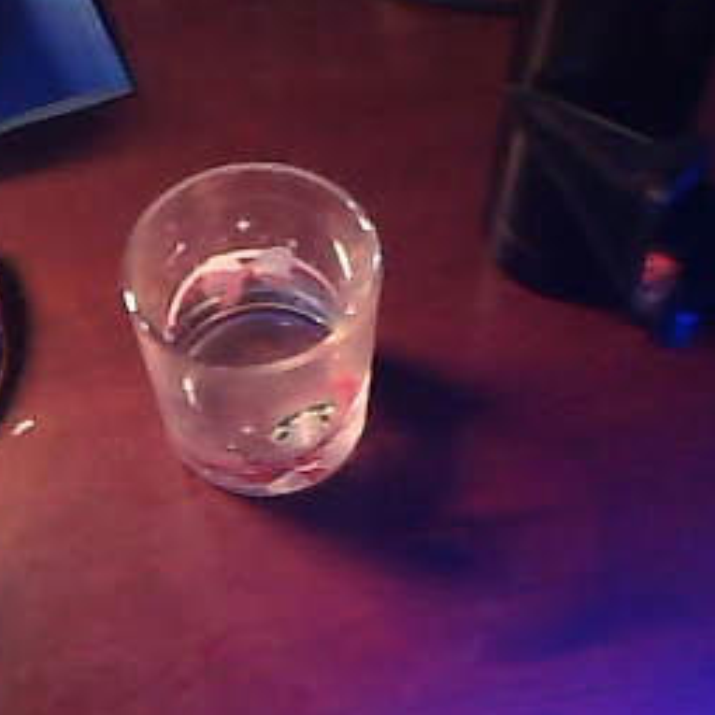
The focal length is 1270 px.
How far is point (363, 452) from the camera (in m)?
0.450
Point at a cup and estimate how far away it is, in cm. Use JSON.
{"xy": [250, 259], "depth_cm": 42.6}
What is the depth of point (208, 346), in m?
0.441
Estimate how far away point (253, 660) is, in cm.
41.5
